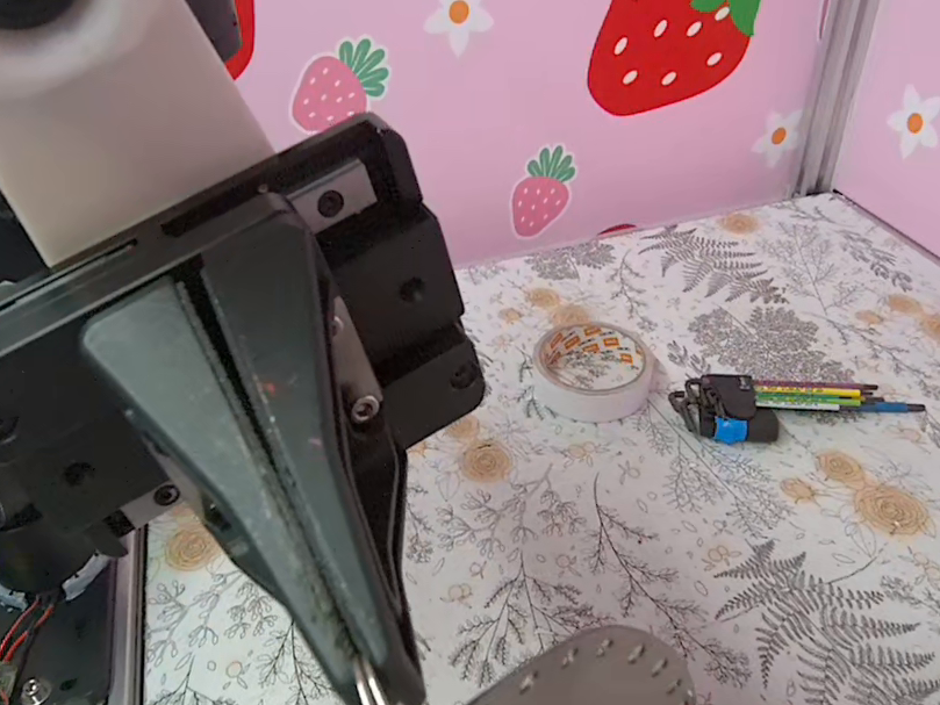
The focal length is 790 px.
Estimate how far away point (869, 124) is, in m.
0.81
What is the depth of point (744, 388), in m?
0.56
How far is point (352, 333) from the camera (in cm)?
16.8
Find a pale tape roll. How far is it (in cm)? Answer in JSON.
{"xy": [593, 371], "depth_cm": 60.4}
